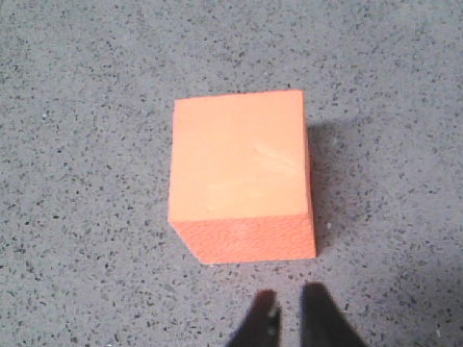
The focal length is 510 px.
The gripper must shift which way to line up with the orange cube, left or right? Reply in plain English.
I'd say left.
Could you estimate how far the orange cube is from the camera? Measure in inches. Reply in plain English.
I'd say 8.5 inches.
